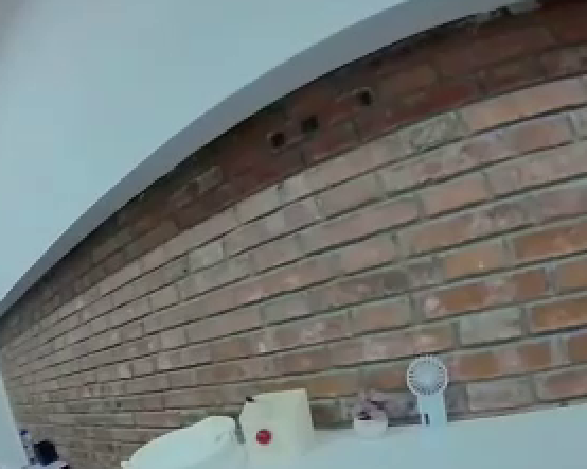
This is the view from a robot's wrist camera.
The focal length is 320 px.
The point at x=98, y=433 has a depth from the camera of 93 cm.
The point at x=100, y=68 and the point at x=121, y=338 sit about 80 cm from each other.
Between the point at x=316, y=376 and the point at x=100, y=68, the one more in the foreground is the point at x=316, y=376.
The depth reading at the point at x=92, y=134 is 77 cm.
